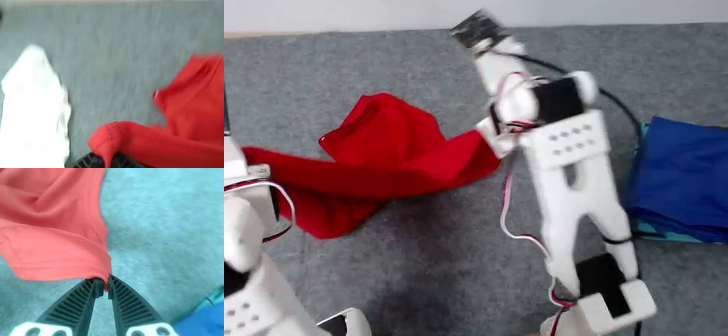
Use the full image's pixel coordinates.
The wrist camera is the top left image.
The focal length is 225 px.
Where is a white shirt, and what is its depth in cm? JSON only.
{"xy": [33, 127], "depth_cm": 37.8}
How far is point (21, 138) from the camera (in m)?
0.376
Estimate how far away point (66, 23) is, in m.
0.486
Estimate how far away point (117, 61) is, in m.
0.423
